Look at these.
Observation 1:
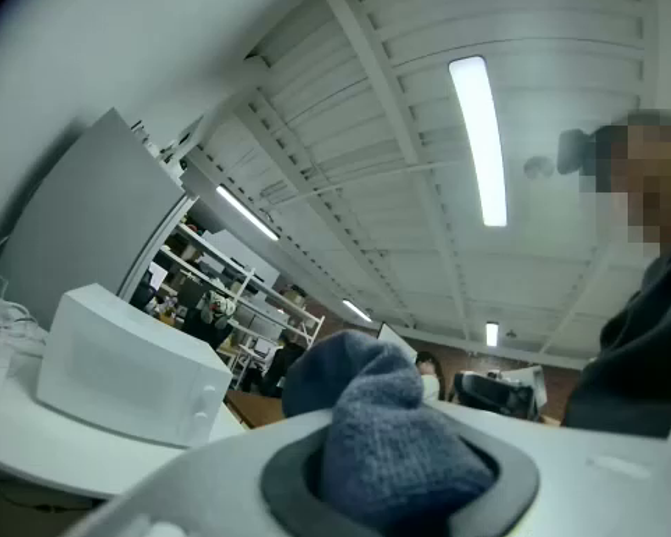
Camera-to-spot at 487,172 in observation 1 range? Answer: Maybe 1.03 m.
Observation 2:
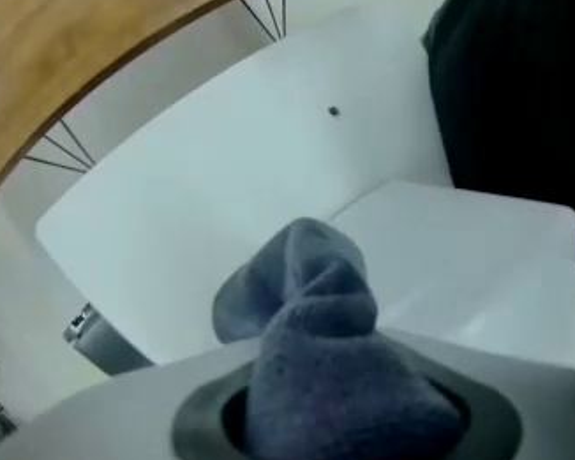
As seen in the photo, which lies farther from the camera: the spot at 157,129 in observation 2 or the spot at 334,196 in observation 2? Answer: That's the spot at 334,196 in observation 2.
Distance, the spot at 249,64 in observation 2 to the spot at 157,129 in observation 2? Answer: They're about 0.13 m apart.
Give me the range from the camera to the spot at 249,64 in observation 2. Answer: Maybe 0.29 m.
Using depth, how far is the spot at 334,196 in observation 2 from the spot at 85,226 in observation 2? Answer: Somewhere around 0.31 m.
